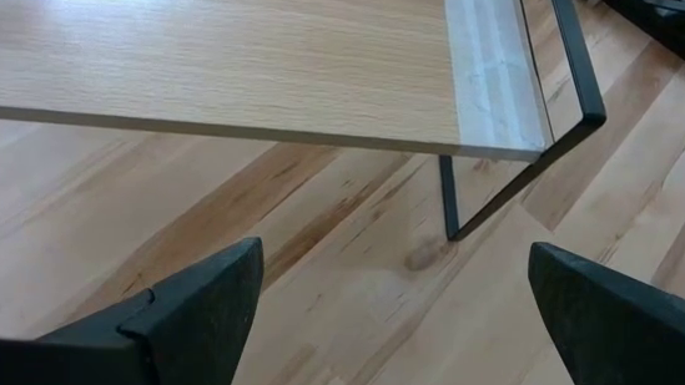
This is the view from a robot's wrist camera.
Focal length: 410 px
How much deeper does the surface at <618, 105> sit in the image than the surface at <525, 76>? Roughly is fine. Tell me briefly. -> 8 inches farther.
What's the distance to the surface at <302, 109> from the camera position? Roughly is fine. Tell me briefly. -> 8 inches or so.
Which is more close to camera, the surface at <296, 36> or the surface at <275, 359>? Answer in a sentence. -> The surface at <296, 36> is closest.
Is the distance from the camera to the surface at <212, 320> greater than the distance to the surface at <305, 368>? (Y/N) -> N
